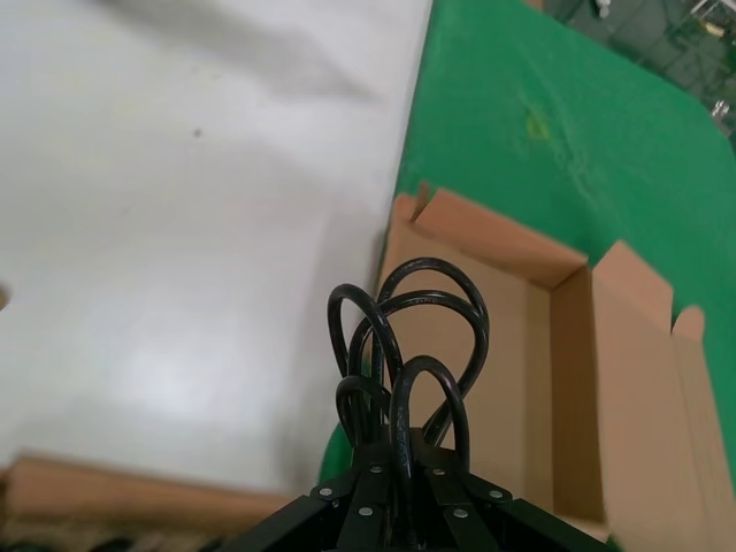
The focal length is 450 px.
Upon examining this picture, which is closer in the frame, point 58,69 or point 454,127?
point 58,69

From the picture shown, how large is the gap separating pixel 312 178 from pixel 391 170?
9.0 centimetres

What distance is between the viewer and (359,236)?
0.423m

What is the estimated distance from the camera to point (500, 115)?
57.7 cm

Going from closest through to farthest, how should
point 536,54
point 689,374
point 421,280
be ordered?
1. point 421,280
2. point 689,374
3. point 536,54

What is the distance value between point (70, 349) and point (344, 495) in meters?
0.275

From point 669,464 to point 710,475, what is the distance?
7.4 cm

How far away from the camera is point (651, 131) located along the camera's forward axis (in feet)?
2.315

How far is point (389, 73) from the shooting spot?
54.2cm

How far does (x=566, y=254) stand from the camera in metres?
0.439

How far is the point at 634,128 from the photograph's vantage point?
689 mm

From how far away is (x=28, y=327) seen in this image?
296 mm

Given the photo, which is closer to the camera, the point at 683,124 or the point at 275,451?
the point at 275,451

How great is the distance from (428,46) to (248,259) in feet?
1.314

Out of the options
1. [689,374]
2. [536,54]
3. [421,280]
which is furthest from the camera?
[536,54]

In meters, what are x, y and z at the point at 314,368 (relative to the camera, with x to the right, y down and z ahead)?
(-0.044, 0.071, 0.355)

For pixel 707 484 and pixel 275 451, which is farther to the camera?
pixel 707 484

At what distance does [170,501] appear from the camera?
0.808 feet

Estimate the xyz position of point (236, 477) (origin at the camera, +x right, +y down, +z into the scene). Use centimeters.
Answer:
(-9.1, 13.5, 30.4)

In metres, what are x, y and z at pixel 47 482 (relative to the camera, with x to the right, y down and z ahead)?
(-0.163, 0.103, 0.224)

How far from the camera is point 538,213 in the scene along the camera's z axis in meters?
0.523

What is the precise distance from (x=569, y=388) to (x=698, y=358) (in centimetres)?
23.5

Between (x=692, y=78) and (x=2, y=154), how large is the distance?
366.7 cm
